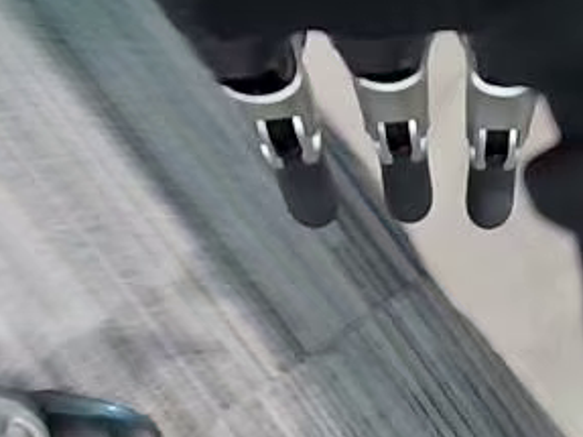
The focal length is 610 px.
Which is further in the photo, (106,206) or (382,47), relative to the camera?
(106,206)

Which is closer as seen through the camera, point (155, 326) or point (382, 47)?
point (382, 47)

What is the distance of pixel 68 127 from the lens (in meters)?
0.566

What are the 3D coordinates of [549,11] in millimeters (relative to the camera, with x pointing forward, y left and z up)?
(60, -26, 21)

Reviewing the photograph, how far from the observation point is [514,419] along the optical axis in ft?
1.732

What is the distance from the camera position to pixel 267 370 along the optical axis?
1.746ft

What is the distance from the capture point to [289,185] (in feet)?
0.535

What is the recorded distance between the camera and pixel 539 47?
63mm

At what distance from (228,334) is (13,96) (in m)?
0.254

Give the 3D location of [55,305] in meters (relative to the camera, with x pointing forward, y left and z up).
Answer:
(0.533, 0.177, -0.070)

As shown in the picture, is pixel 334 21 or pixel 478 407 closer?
pixel 334 21

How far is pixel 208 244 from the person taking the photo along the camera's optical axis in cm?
55.2

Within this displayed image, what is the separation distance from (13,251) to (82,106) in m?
0.128

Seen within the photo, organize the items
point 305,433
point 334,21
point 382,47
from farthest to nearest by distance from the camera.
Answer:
point 305,433 → point 382,47 → point 334,21

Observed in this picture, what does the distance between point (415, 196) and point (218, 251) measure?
384 millimetres

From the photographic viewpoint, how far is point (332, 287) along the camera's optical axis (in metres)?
0.551

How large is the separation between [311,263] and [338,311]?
0.049m

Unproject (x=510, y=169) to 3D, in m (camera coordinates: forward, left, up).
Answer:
(0.155, -0.057, 0.013)

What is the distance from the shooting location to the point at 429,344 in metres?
0.543

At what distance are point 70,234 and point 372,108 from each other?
17.28 inches

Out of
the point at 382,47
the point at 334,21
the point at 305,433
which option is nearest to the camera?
the point at 334,21

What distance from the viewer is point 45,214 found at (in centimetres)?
54.9

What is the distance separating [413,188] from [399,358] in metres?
0.389
